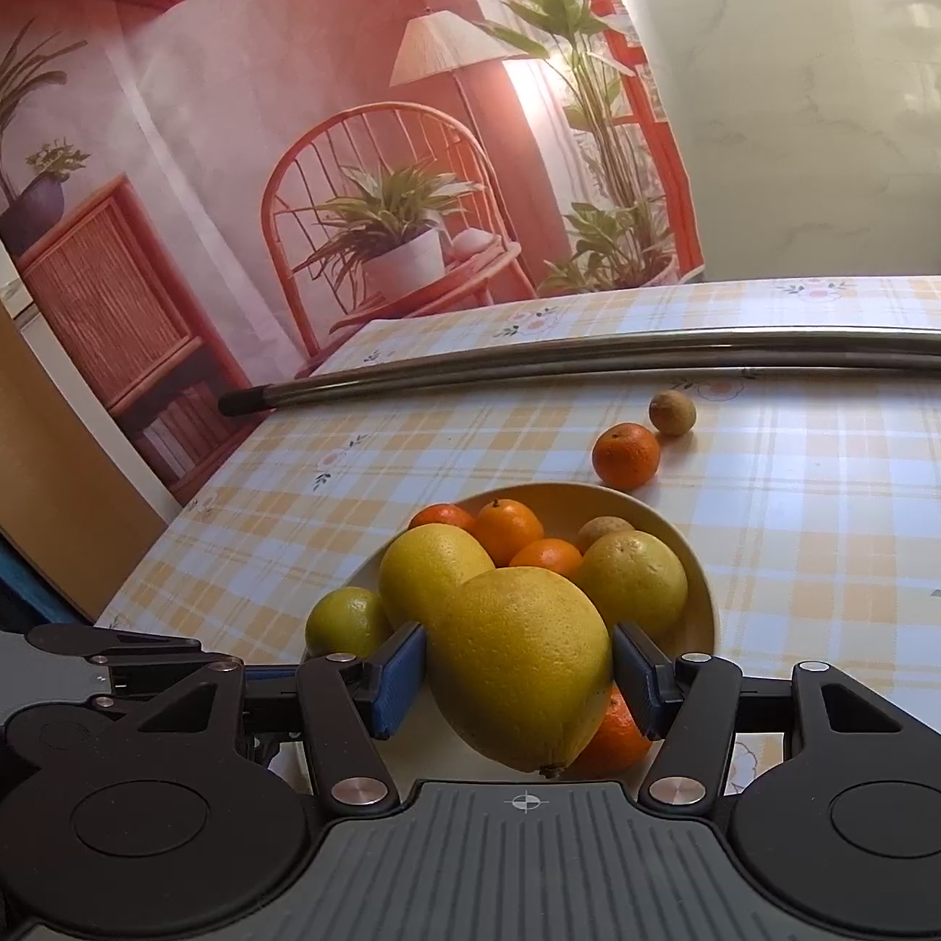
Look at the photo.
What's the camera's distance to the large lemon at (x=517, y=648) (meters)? ~0.116 m
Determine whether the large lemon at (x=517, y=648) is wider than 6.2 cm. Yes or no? no
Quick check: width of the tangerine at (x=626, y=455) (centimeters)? ~3.7 cm
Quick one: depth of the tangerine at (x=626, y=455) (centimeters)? ~28.5 cm
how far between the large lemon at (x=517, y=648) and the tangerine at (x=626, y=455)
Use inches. ~7.4 in
